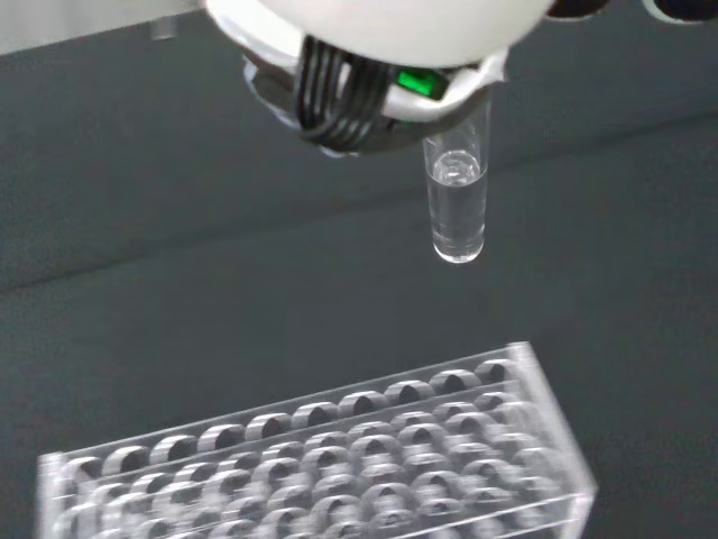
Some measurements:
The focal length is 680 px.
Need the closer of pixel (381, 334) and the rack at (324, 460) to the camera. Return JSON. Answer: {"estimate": "rack at (324, 460)"}
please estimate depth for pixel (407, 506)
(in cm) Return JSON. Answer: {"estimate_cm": 38.0}
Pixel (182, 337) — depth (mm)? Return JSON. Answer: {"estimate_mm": 471}
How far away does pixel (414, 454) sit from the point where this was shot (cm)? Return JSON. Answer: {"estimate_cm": 39.4}
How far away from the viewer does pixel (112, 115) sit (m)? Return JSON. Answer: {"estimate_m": 0.632}
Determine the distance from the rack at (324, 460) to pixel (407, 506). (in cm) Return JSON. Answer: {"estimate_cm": 5.4}
